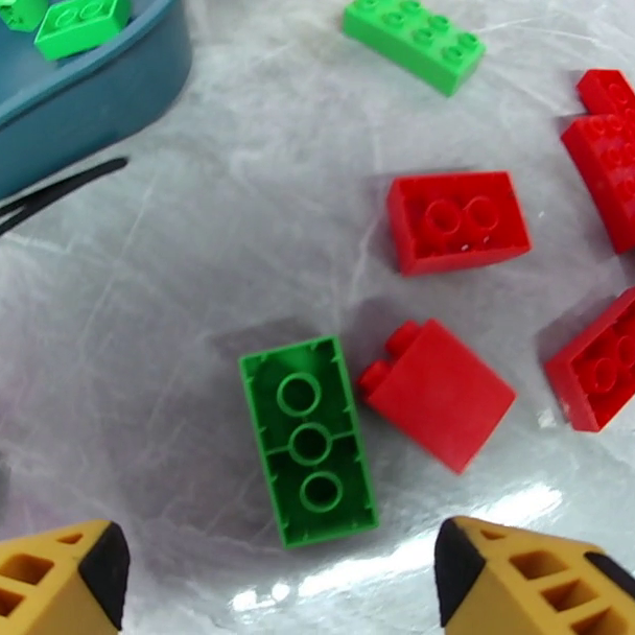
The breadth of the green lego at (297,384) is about 3.1 centimetres.
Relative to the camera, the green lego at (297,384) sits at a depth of 14.0 centimetres.
